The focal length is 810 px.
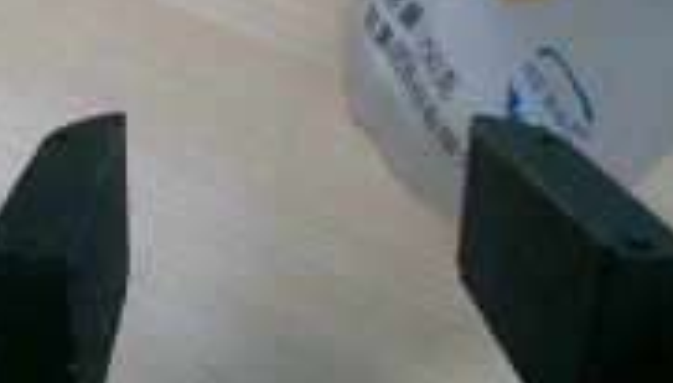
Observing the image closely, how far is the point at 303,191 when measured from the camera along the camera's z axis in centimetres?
17.0

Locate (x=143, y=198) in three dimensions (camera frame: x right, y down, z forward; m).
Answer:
(-0.039, 0.001, 0.160)

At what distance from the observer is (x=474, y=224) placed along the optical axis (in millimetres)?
101

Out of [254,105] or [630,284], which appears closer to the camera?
[630,284]

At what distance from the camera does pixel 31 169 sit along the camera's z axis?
0.082m

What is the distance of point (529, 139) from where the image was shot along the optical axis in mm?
96

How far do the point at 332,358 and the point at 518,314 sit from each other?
66 mm

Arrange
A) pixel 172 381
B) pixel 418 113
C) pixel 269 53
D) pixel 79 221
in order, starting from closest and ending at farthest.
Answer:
1. pixel 79 221
2. pixel 172 381
3. pixel 418 113
4. pixel 269 53

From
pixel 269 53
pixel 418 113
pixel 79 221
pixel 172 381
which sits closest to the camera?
pixel 79 221

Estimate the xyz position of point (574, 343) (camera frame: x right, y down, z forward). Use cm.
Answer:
(2.1, 1.4, 7.8)

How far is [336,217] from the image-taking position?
168 mm

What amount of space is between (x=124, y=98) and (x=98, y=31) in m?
0.022

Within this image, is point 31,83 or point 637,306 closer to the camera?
point 637,306

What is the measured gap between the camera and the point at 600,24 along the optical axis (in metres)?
0.125

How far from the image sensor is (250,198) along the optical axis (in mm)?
166

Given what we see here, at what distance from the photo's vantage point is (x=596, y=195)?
83 millimetres

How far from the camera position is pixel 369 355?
0.498 ft

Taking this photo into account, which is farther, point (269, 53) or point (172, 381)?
point (269, 53)

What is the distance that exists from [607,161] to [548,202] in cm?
5.6

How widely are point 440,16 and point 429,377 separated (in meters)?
0.067

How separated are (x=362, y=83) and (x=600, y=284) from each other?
11.2 cm

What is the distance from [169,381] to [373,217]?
0.055 meters

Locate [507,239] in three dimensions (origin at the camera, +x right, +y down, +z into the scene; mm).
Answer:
(18, 5, 92)
